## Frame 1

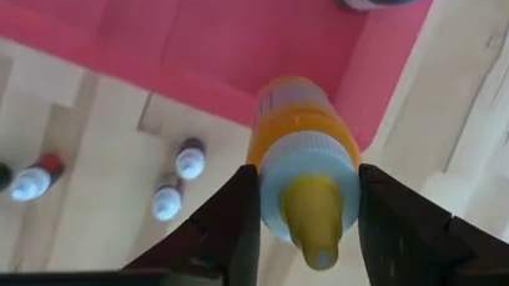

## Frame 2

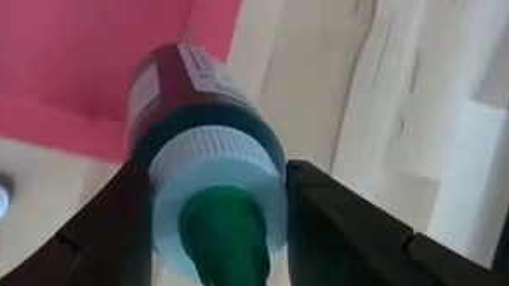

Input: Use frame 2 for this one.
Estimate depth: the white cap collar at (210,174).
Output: 96 mm
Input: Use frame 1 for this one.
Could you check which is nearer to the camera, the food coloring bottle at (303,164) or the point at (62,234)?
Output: the food coloring bottle at (303,164)
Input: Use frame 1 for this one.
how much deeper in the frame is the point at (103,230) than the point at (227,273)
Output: 241 mm
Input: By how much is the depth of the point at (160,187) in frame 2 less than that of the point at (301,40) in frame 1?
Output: 184 mm
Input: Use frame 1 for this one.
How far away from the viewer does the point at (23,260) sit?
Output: 306 mm
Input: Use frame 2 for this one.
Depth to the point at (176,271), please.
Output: 101 mm
